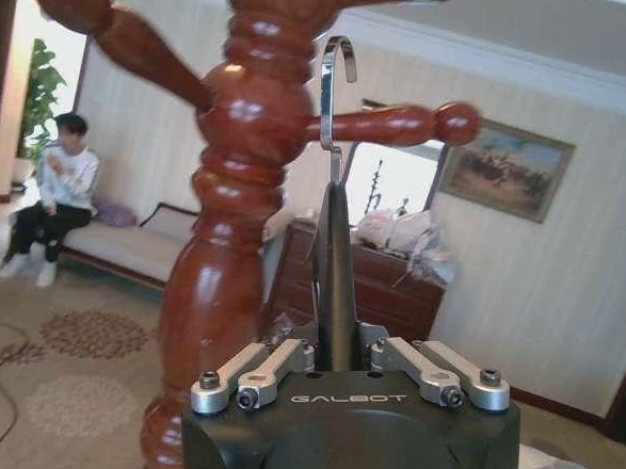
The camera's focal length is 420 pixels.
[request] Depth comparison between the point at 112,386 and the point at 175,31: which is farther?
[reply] point at 175,31
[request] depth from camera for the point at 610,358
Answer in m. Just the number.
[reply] 3.20
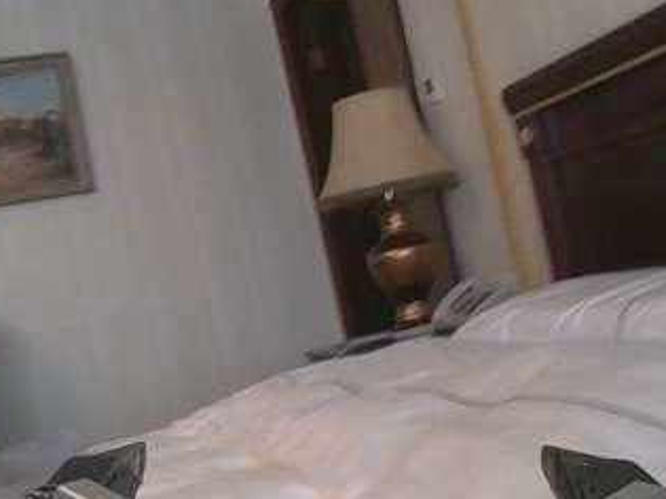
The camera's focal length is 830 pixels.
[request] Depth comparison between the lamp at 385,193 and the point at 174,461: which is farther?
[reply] lamp at 385,193
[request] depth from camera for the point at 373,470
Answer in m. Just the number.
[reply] 0.75
